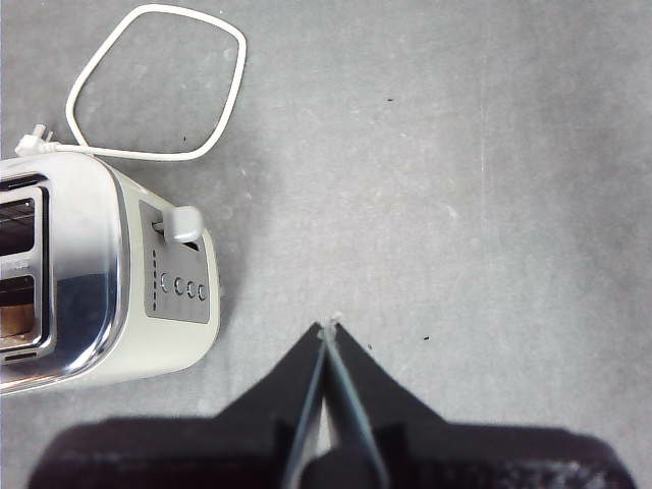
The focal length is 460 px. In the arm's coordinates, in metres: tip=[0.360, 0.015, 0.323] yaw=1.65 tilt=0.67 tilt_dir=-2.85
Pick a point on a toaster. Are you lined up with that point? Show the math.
Toaster: at (109, 285)
Going straight down, the gripper lands at: (384, 363)
Error right in the image ~ -0.160 m
Error up in the image ~ 0.040 m
Image right, in the arm's axes = (cos(yaw), sin(yaw)) = (cos(1.65), sin(1.65)) = (-0.079, 0.997)
Image up, in the arm's axes = (-sin(yaw), cos(yaw)) = (-0.997, -0.079)
Move = error right * image right + error up * image up = -0.160 * (-0.079, 0.997) + 0.040 * (-0.997, -0.079) = (-0.027, -0.163) m
New position = tip + move = (0.360, 0.015) + (-0.027, -0.163) = (0.333, -0.148) m
Distance to move = sqrt((-0.027)**2 + (-0.163)**2) = 0.165 m
Lined up (within 0.02 m)? 0.165 >= 0.02, so no
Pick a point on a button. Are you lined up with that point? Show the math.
Button: at (179, 287)
Going straight down, the gripper lands at: (384, 363)
Error right in the image ~ -0.153 m
Error up in the image ~ 0.052 m
Image right, in the arm's axes = (cos(yaw), sin(yaw)) = (cos(1.65), sin(1.65)) = (-0.079, 0.997)
Image up, in the arm's axes = (-sin(yaw), cos(yaw)) = (-0.997, -0.079)
Move = error right * image right + error up * image up = -0.153 * (-0.079, 0.997) + 0.052 * (-0.997, -0.079) = (-0.040, -0.157) m
New position = tip + move = (0.360, 0.015) + (-0.040, -0.157) = (0.320, -0.142) m
Distance to move = sqrt((-0.040)**2 + (-0.157)**2) = 0.162 m
Lined up (within 0.02 m)? 0.162 >= 0.02, so no
